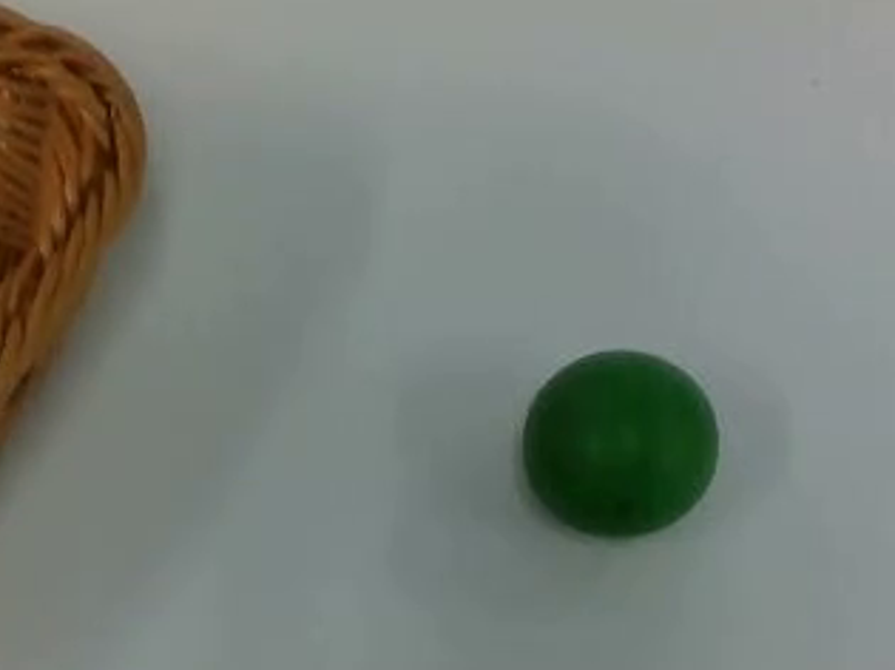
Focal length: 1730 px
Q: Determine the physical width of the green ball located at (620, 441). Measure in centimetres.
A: 4.5 centimeters
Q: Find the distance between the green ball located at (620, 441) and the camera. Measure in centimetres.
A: 38.3 centimeters
